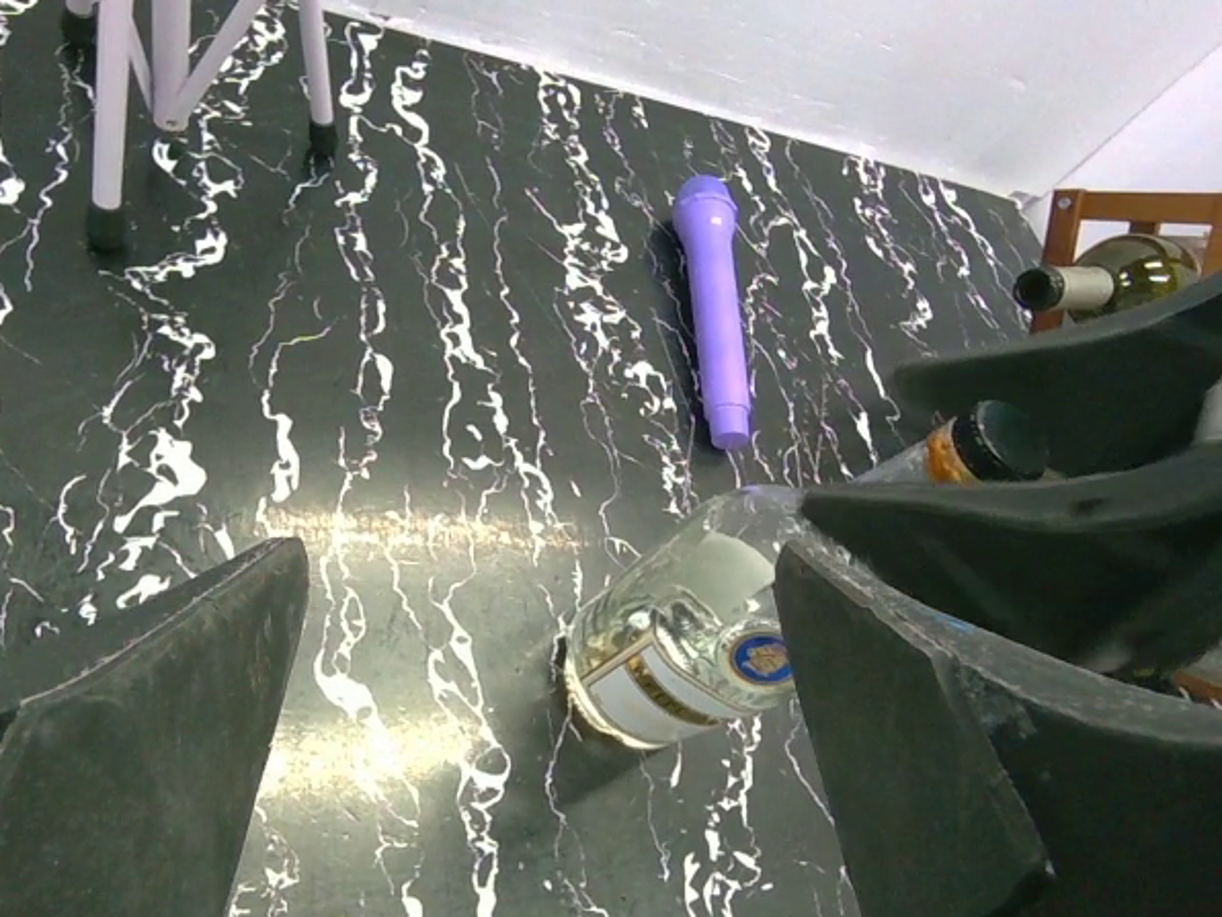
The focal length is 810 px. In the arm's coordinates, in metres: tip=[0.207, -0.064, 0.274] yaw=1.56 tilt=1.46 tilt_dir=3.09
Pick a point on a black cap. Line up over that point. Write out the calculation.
Black cap: at (1001, 444)
Where the gripper would land: (316, 798)
Error right in the image ≈ 0.148 m
Error up in the image ≈ 0.069 m
Image right, in the arm's axes = (cos(yaw), sin(yaw)) = (cos(1.56), sin(1.56)) = (0.011, 1.000)
Image up, in the arm's axes = (-sin(yaw), cos(yaw)) = (-1.000, 0.011)
Move = error right * image right + error up * image up = 0.148 * (0.011, 1.000) + 0.069 * (-1.000, 0.011) = (-0.067, 0.149) m
New position = tip + move = (0.207, -0.064) + (-0.067, 0.149) = (0.140, 0.085) m
Length of the move = sqrt((-0.067)^2 + 0.149^2) = 0.163 m
Lined up already (within 0.02 m)? 0.163 >= 0.02, so no
